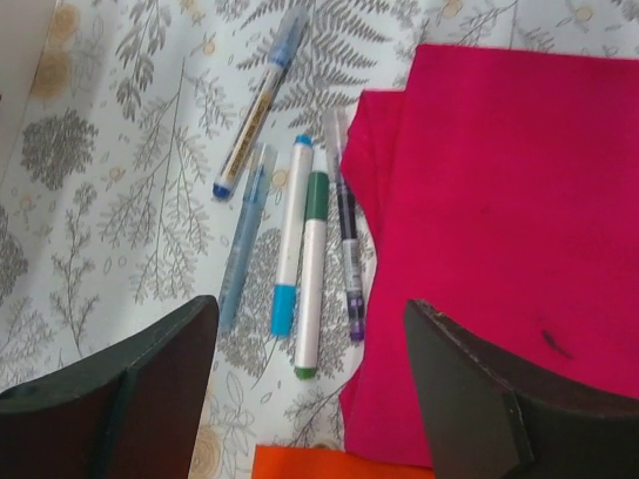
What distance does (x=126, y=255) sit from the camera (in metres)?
0.305

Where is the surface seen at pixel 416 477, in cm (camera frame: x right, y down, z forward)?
(4.9, 12.1, 23.0)

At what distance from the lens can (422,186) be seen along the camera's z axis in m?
0.258

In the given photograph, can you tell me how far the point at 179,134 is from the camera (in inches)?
12.27

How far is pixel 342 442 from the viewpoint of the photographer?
0.858ft

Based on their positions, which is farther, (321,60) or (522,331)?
(321,60)

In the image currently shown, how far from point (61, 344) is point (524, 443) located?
0.314m

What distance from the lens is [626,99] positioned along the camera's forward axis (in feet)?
0.821

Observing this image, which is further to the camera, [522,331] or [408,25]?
[408,25]

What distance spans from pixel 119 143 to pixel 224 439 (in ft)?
0.688

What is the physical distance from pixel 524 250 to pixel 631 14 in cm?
15.8

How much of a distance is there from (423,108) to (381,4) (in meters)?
0.085

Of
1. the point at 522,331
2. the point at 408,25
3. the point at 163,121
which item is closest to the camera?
the point at 522,331

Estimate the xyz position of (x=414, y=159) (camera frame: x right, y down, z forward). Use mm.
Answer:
(53, -45, 262)

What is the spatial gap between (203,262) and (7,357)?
6.14 inches

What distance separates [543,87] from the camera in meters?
0.260

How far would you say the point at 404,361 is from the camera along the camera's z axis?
0.243 metres

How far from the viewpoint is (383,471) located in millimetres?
233

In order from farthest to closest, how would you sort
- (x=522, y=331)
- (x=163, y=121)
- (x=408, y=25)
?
(x=163, y=121)
(x=408, y=25)
(x=522, y=331)

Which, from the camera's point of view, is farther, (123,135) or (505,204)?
(123,135)

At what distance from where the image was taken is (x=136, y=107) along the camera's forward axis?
1.052ft

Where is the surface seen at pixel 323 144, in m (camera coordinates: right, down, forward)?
(0.003, -0.059, 0.292)

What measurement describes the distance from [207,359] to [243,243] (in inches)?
5.84
